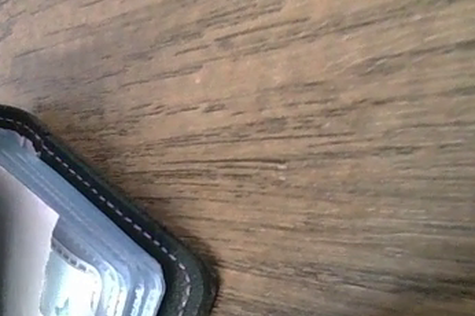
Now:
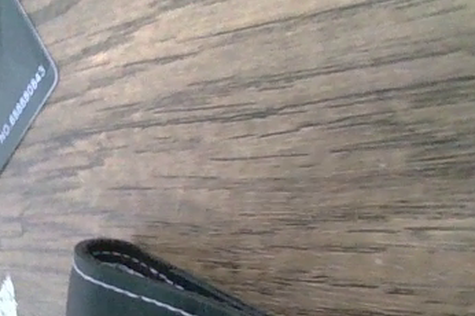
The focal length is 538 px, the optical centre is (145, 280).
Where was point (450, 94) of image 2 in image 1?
out of view
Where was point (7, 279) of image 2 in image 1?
out of view
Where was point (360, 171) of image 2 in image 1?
out of view
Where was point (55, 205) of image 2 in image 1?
out of view
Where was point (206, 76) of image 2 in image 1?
out of view
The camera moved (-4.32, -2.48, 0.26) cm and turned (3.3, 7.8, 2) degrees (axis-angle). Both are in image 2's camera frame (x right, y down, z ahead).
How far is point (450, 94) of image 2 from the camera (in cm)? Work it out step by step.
In image 1: out of view, so can't triangulate
Estimated depth ≈ 7.7 cm
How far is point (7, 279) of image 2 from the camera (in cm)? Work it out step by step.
In image 1: out of view, so can't triangulate
Estimated depth ≈ 16.3 cm
